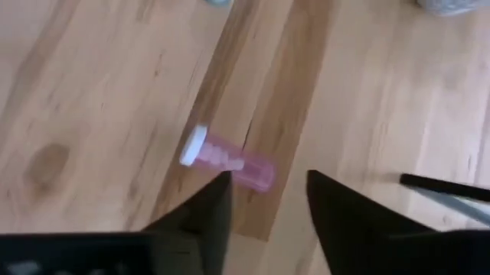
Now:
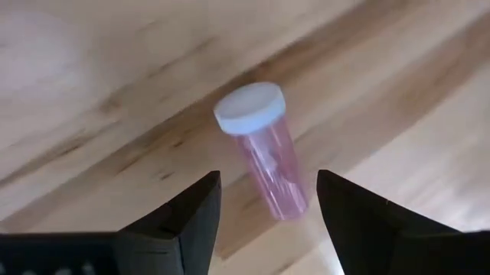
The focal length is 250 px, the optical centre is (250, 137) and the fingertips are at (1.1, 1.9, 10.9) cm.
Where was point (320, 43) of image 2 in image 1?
[210, 87]
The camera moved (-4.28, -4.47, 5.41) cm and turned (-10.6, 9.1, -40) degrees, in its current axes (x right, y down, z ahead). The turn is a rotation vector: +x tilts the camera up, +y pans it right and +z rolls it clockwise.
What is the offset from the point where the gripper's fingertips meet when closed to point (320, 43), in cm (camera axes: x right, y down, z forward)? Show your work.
In image 1: (210, 87)
Lens distortion: small
Corrected for the turn = (210, 87) rotated by (10.6, -9.1, 40) degrees = (230, 8)
Disparity in x = 230 - 320 = -90 px
Pixels from centre = 230 - 250 = -20 px
Depth = (focal length × move right - pixels from centre × move ahead) / disparity = (250 × (-4.28) - (-20) × 5.41) / (-90) = (-1070 - (-108.2)) / (-90) = -961.8 / (-90) = 10.7 cm
Right of the camera = (x - centre x) × depth / focal length = (320 - 250) × 10.7 / 250 = 3.0 cm
Down from the camera = (y - centre y) × depth / focal length = (43 - 137) × 10.7 / 250 = -4.0 cm
From the fingertips = (right, down, depth) - fingertips = (3.0, -4.0, 10.7) - (1.1, 1.9, 10.9) = (1.9, -5.9, -0.2) cm
Is that point where the fingertips would close? no
